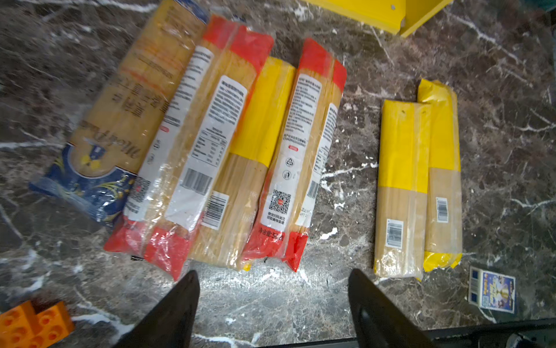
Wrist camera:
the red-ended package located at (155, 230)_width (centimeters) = 7.3
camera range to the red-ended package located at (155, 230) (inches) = 8.1
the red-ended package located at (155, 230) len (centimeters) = 26.8
